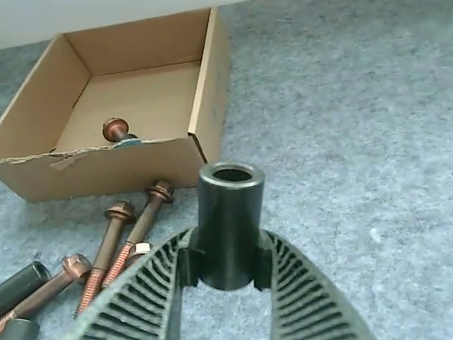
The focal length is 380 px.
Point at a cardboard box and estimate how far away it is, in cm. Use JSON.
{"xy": [156, 73], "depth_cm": 35.9}
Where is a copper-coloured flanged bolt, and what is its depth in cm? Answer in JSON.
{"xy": [76, 265], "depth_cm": 22.2}
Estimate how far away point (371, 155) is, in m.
0.247
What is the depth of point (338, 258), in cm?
20.7
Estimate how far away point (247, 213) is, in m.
0.100
